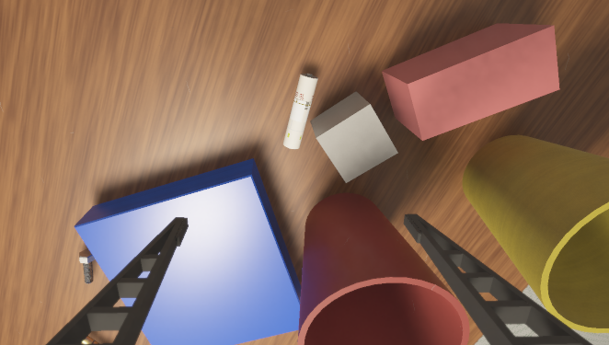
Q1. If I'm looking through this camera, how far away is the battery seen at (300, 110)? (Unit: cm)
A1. 20.0 cm

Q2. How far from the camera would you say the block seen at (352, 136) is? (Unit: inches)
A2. 7.3 in

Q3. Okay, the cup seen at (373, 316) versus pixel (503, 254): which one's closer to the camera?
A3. the cup seen at (373, 316)

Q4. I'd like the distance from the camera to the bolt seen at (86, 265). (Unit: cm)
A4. 23.6 cm

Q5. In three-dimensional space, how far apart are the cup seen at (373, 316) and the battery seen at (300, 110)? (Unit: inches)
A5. 5.2 in

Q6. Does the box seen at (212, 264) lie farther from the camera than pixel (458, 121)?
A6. yes

